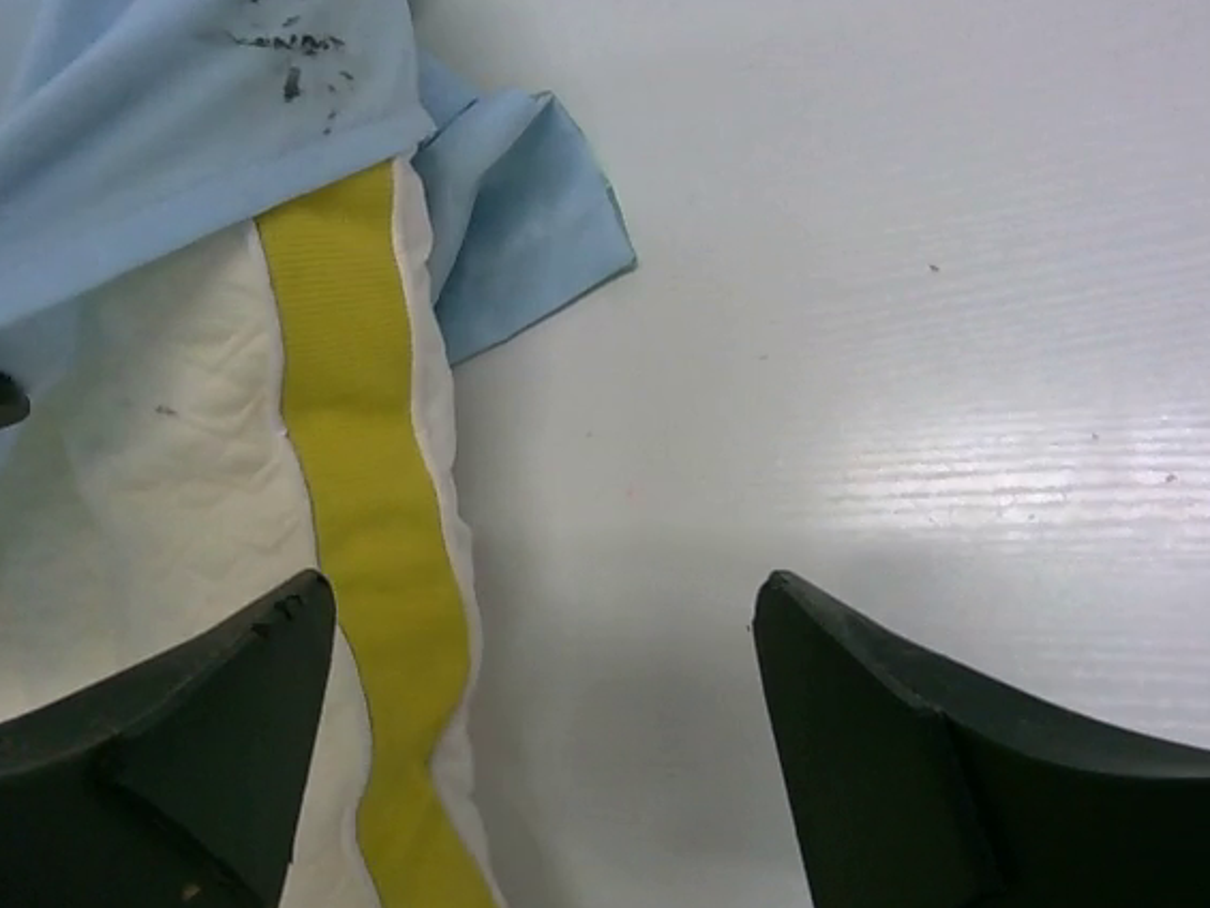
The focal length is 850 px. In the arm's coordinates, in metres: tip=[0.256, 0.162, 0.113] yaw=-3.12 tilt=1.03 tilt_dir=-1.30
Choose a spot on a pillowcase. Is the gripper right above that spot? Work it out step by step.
Pillowcase: pixel (73, 112)
Spot straight below the gripper: (697, 582)
Offset right in the image ≈ -0.071 m
Offset up in the image ≈ 0.085 m
Image right, in the arm's axes = (cos(yaw), sin(yaw)) = (cos(-3.12), sin(-3.12)) = (-1.000, -0.022)
Image up, in the arm's axes = (-sin(yaw), cos(yaw)) = (0.022, -1.000)
Move = offset right × image right + offset up × image up = -0.071 × (-1.000, -0.022) + 0.085 × (0.022, -1.000) = (0.073, -0.083) m
Goal = tip + move = (0.256, 0.162) + (0.073, -0.083) = (0.329, 0.079) m
Distance to move = √(0.073² + (-0.083)²) = 0.111 m
Lined up (within 0.02 m)? 0.111 ≥ 0.02, so no
